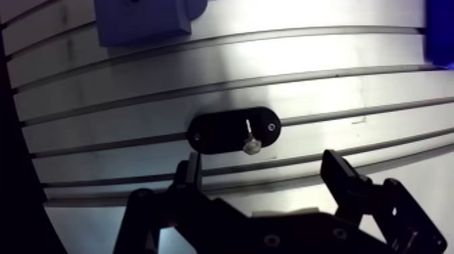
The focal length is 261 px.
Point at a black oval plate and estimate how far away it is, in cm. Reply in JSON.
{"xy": [220, 132], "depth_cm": 28.2}
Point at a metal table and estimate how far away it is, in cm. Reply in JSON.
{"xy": [304, 88], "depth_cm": 27.7}
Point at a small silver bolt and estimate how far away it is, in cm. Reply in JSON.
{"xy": [250, 137], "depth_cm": 24.9}
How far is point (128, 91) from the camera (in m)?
0.28
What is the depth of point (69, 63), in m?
0.28
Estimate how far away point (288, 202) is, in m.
0.31
